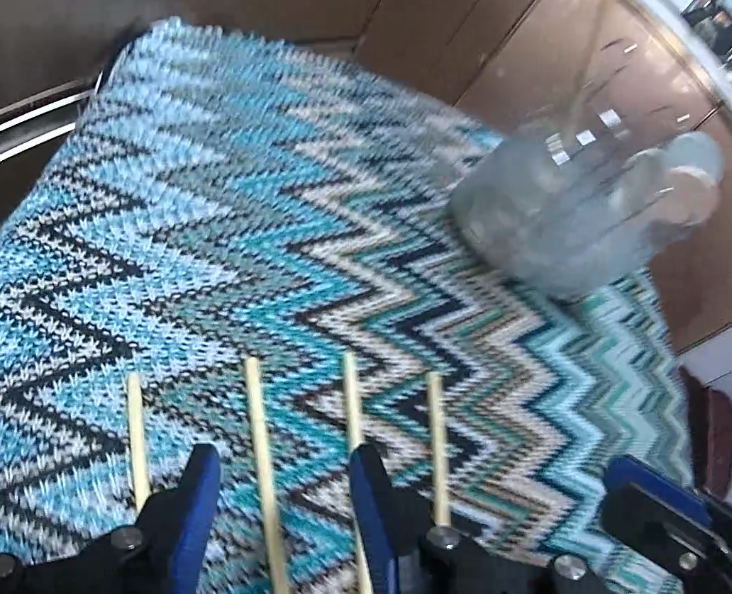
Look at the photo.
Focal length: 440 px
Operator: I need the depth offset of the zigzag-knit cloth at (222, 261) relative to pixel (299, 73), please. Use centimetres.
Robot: -10.8cm
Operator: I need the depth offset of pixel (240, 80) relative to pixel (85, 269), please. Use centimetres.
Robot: 10.9cm
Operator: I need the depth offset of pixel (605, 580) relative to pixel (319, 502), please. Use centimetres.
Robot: 5.6cm
